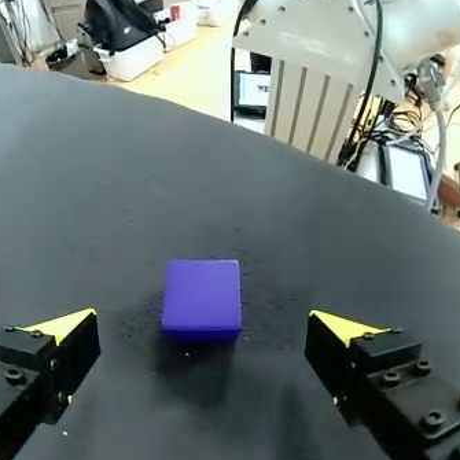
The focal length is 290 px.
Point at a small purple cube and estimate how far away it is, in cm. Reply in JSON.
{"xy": [202, 295], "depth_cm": 11.0}
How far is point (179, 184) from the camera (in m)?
0.182
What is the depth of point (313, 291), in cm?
13.7
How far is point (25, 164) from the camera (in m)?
0.207
